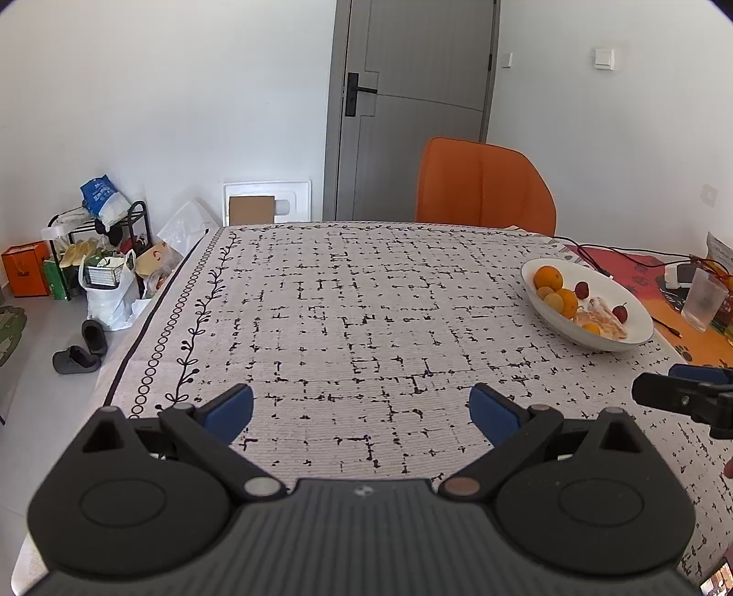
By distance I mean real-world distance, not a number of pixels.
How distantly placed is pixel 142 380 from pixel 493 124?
1.95 m

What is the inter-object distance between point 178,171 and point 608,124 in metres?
1.97

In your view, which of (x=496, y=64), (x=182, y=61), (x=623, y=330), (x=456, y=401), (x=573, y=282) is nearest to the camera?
(x=456, y=401)

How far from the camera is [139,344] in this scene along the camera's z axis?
28.7 centimetres

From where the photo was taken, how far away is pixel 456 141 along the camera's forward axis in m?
0.86

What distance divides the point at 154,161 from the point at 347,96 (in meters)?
1.07

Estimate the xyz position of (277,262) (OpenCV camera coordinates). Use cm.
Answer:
(-11.7, -5.9, 45.1)

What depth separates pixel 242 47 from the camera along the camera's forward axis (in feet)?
4.05

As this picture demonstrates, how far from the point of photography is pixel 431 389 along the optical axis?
28.2 cm

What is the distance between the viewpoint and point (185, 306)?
13.68 inches

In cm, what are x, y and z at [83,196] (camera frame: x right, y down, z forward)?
(-144.0, -56.4, 124.3)

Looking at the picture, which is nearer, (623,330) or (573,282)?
(623,330)

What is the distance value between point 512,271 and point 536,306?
0.14 meters

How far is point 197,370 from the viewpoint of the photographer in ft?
0.89

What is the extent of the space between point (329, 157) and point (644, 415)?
5.588 ft

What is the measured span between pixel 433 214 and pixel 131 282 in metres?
1.42

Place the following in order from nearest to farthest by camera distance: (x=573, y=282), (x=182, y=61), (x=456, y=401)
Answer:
(x=456, y=401), (x=573, y=282), (x=182, y=61)

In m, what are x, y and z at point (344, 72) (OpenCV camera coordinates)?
(-0.093, -1.153, 1.400)

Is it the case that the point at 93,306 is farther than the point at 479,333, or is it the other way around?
the point at 93,306

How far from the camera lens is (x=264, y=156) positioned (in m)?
1.57

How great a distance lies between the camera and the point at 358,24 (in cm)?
126.0

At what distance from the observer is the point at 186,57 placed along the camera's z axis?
46.90 inches
